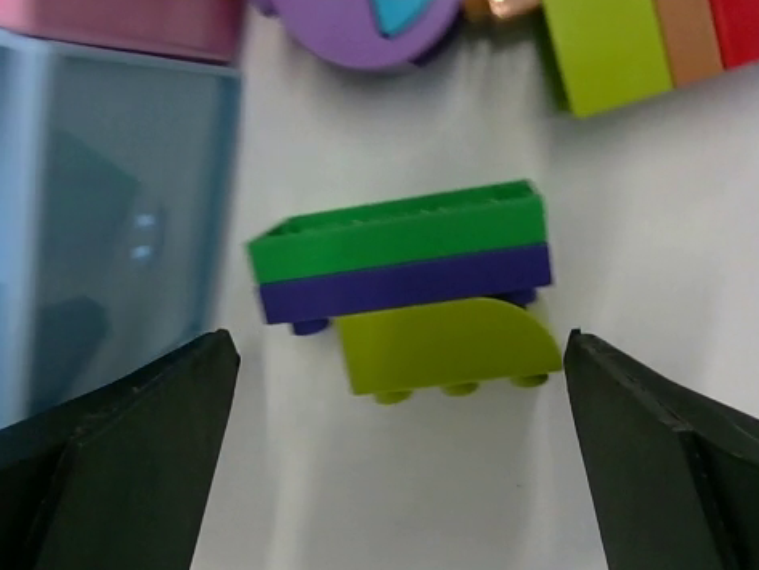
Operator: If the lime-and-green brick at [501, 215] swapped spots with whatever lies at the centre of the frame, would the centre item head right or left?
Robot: right
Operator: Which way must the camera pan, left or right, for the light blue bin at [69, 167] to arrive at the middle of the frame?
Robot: left
